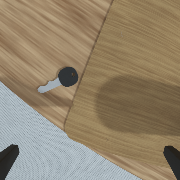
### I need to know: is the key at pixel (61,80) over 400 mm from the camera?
No.

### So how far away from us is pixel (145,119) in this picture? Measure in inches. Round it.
Depth: 6 in.

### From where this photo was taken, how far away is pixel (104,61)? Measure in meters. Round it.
Pixel (104,61) sits about 0.15 m away.

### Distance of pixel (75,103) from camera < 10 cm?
No.

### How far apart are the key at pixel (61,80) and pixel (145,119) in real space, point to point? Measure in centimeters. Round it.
Straight line: 9 cm.

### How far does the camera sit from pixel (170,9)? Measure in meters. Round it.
Approximately 0.13 m.

